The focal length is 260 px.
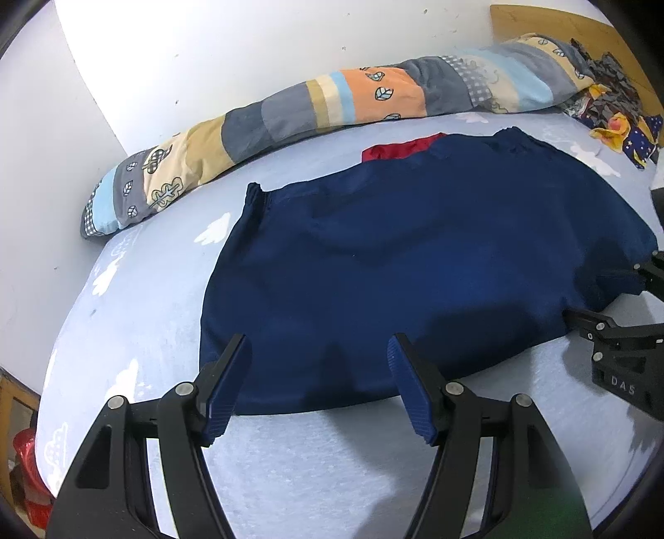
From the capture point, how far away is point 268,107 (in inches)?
18.42

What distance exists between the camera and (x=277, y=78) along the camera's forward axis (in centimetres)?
76.7

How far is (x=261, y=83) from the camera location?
77.1cm

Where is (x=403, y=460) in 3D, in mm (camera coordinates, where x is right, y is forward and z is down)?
(54, 122, 119)

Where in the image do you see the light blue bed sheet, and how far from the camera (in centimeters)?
(332, 464), 13.4 centimeters

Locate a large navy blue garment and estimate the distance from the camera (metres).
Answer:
(406, 265), 0.215 metres

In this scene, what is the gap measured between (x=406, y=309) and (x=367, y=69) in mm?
593

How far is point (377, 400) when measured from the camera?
0.15 metres

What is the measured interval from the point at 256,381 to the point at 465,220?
23.4cm

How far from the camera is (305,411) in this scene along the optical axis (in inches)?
6.43

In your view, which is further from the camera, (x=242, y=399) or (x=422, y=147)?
(x=422, y=147)

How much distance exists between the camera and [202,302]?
0.912ft

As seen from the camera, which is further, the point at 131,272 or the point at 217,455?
the point at 131,272

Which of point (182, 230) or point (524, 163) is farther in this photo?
point (182, 230)

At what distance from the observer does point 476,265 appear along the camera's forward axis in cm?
18.5

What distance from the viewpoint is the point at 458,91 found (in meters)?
0.40

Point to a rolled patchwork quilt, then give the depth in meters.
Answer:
(290, 111), 0.463 meters

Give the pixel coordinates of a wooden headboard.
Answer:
(581, 32)

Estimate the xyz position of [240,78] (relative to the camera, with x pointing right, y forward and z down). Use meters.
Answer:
(-0.299, 0.738, -0.745)

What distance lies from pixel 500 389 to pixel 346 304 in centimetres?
14.1

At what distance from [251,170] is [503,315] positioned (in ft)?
1.72
